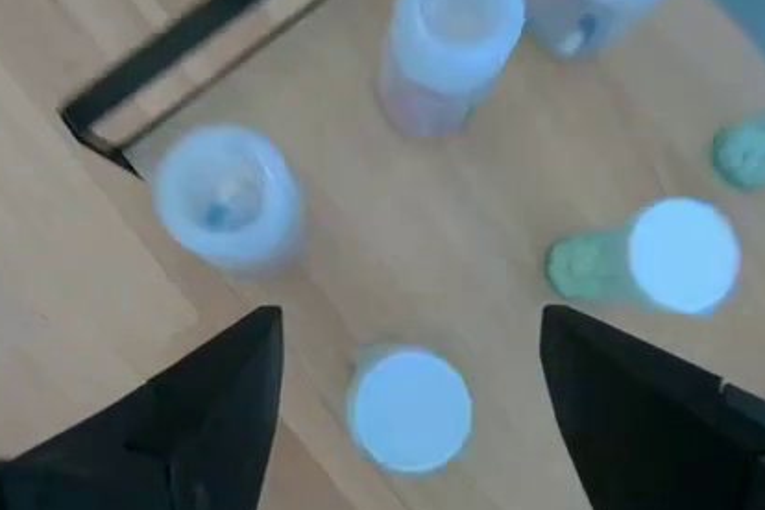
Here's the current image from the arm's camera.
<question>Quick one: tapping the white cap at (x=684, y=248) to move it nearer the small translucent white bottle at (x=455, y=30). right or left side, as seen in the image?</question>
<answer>right</answer>
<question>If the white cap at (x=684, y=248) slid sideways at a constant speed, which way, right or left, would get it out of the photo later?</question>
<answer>left</answer>
